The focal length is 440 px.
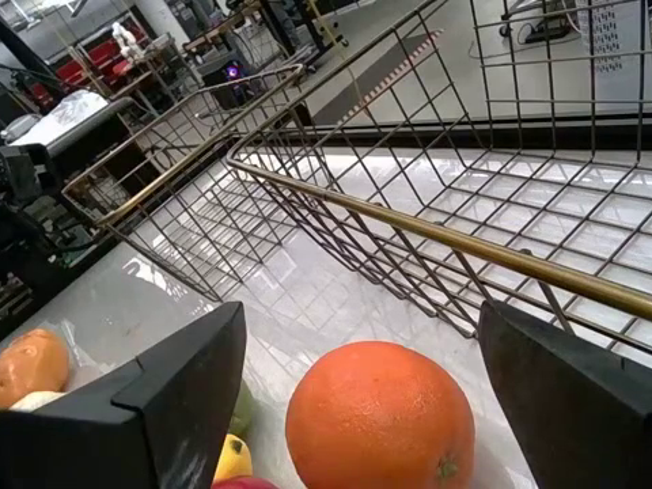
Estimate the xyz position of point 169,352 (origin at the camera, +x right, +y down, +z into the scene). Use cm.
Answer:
(-2.7, 1.9, 7.6)

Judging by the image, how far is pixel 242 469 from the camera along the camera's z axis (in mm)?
219

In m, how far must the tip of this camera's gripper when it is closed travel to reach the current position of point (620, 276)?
0.19

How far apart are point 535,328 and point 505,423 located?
0.14 m

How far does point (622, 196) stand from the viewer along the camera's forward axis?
271mm

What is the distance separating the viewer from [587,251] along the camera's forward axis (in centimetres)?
25.3

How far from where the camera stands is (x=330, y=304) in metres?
0.33

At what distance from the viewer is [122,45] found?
3.51 m

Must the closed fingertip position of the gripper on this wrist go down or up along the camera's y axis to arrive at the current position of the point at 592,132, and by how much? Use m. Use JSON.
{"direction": "up", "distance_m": 0.097}

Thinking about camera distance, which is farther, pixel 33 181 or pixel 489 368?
pixel 33 181

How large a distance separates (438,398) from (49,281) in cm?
67.9

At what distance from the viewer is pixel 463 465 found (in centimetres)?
16.1

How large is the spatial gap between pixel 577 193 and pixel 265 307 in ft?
0.81

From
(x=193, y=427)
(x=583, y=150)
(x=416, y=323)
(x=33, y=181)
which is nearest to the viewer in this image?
(x=193, y=427)

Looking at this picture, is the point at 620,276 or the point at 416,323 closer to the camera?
the point at 620,276

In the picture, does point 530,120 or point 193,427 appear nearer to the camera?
point 193,427

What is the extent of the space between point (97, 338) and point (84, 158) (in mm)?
832

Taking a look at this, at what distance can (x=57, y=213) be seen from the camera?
2.514 ft

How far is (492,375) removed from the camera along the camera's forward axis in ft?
0.34

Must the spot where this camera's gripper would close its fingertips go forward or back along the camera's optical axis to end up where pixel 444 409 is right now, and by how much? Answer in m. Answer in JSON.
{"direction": "forward", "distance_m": 0.053}

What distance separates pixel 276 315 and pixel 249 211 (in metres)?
0.22

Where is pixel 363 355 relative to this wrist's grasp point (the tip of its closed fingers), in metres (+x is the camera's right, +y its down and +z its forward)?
(0.006, 0.027, 0.074)

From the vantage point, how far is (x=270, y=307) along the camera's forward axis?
364 mm

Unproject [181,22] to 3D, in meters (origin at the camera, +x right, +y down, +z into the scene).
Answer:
(-1.246, -1.911, 3.767)

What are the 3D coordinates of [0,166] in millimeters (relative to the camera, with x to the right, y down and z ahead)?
(-377, -91, 502)

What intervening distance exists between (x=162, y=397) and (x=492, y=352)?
7.3 centimetres

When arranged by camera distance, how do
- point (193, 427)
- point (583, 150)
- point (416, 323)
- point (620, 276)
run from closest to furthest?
point (193, 427)
point (620, 276)
point (416, 323)
point (583, 150)
